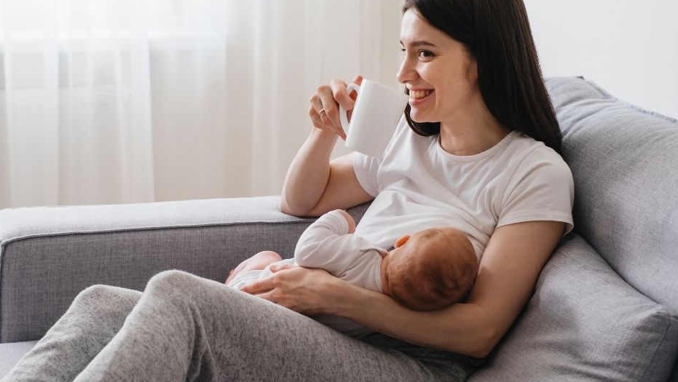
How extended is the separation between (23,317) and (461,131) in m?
0.96

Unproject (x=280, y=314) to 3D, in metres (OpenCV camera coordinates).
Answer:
(-0.09, 0.19, 1.37)

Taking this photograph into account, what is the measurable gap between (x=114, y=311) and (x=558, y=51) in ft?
4.31

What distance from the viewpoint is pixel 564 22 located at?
2.15 metres

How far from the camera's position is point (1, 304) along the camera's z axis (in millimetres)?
1766

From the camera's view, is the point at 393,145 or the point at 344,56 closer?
the point at 393,145

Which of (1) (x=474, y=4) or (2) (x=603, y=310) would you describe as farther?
(1) (x=474, y=4)

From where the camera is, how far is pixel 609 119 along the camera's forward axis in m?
1.60

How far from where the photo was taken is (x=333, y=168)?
194 cm

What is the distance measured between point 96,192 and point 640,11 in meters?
1.79

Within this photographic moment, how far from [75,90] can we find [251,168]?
635 mm

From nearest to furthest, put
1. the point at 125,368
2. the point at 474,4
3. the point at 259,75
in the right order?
the point at 125,368
the point at 474,4
the point at 259,75

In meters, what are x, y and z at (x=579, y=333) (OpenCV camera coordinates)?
(0.36, 0.21, 1.31)

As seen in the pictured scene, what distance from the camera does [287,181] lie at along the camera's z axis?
1956mm

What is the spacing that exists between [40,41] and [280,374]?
5.86 ft

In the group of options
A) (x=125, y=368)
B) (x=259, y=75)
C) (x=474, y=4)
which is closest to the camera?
(x=125, y=368)

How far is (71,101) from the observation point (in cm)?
276

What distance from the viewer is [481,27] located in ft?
5.23

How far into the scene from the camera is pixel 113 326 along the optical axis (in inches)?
56.6

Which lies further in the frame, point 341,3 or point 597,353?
point 341,3

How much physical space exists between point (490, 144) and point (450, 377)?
0.46m

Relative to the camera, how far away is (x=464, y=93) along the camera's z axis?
1.64m

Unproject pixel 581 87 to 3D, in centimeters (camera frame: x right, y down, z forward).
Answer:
(50, -21, 183)
